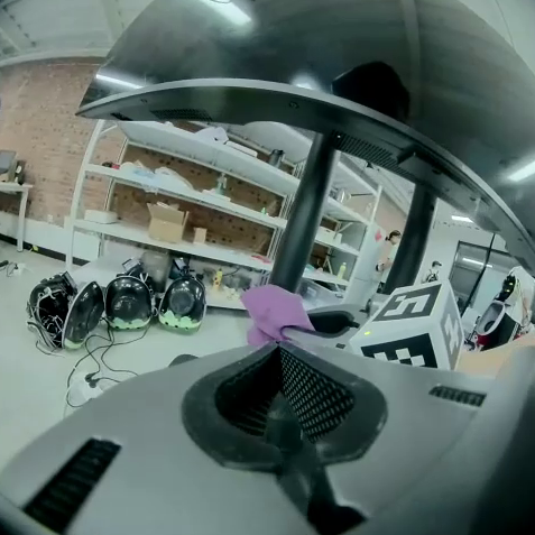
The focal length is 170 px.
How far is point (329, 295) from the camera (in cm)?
195.8
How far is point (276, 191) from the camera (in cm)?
208.4
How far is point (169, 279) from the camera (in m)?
1.387
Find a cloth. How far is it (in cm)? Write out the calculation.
Position in the image: (274, 312)
Endpoints: (251, 318), (303, 305)
Size in pixels = √((303 − 251)² + (318 − 305)²) = 54 px
Real size ≈ 7.6 cm
Distance = focal length × real size / size in pixels = 170 × 7.6 / 54 = 23.9 cm
